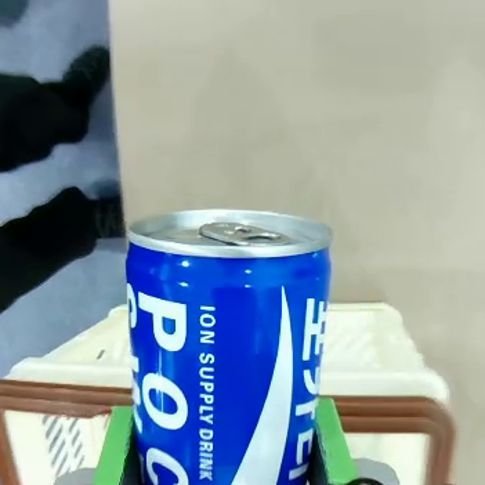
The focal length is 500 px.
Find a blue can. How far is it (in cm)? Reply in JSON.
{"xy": [228, 286], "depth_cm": 10.3}
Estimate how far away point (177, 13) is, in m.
0.383
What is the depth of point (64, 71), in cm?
126.8
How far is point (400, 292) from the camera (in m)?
0.400
